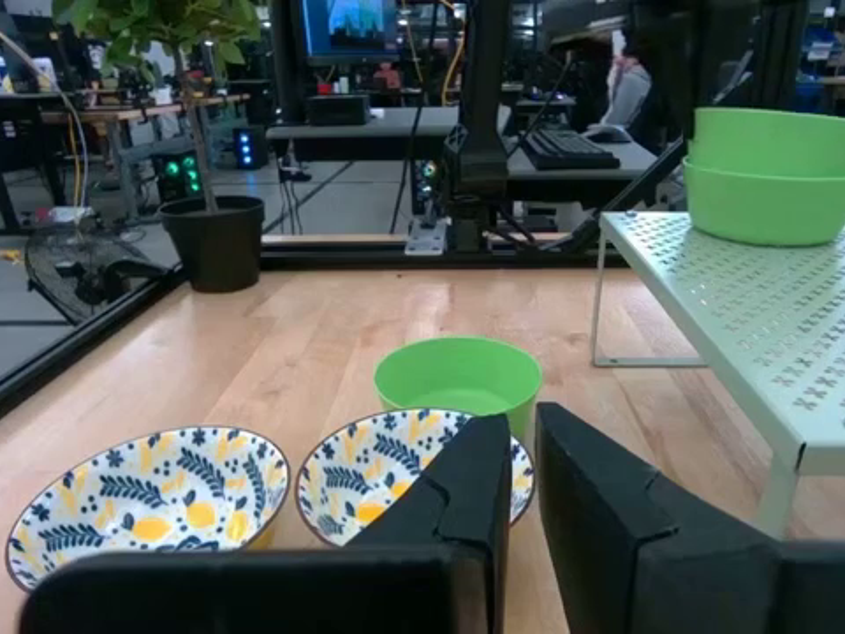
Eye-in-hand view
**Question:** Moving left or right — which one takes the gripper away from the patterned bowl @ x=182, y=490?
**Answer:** right

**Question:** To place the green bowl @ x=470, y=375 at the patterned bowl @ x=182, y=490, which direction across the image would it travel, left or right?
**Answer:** left

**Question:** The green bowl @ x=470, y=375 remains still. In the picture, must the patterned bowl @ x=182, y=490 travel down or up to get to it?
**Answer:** up

